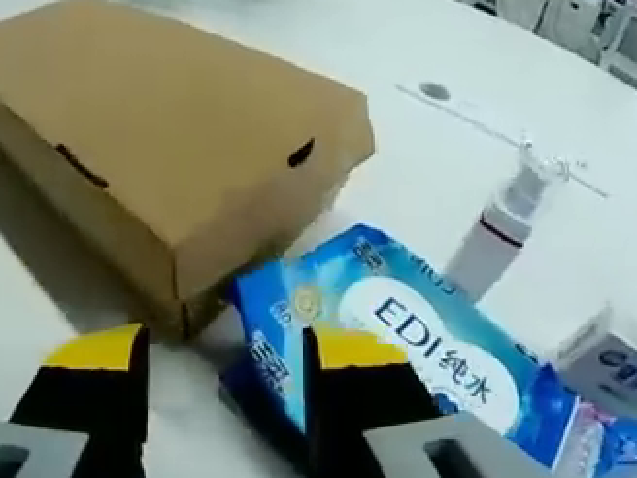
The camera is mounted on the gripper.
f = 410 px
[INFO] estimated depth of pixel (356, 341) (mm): 108
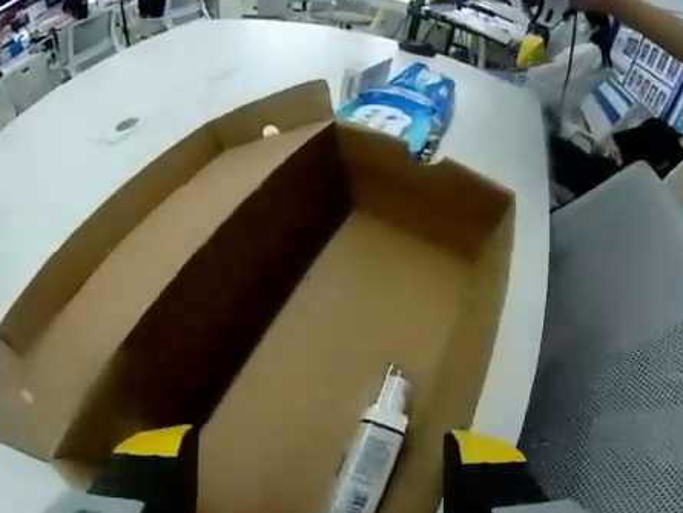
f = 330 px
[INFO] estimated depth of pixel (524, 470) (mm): 67
